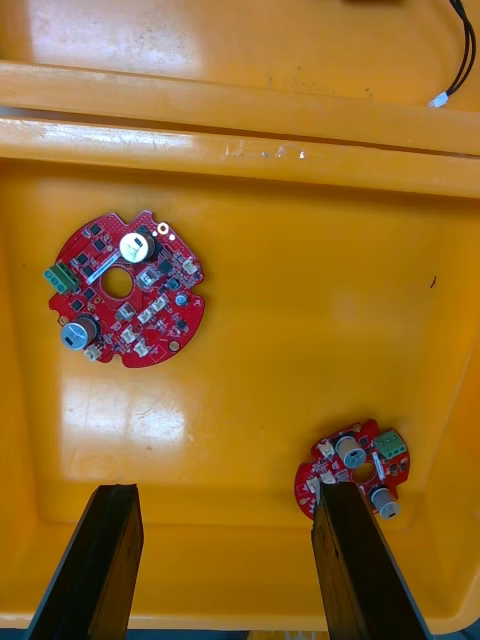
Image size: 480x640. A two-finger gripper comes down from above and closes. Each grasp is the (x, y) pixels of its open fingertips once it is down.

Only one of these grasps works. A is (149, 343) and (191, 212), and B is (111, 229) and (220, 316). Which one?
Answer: B

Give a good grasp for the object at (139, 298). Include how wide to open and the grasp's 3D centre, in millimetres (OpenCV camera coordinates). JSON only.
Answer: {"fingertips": [[127, 218], [206, 338]], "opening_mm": 87, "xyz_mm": [-36, -17, 235]}

